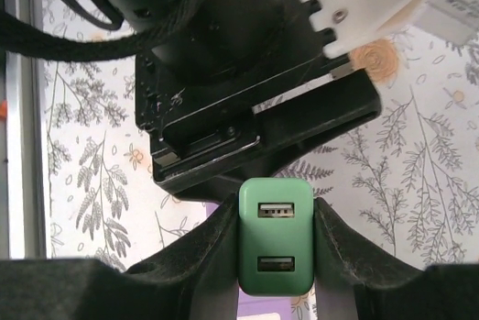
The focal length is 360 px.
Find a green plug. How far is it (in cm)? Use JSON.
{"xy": [275, 204], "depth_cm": 12.2}
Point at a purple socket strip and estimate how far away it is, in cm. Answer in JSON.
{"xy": [248, 305], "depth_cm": 22.2}
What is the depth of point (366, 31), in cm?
12.7
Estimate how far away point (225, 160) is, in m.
0.149
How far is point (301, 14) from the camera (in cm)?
14.3
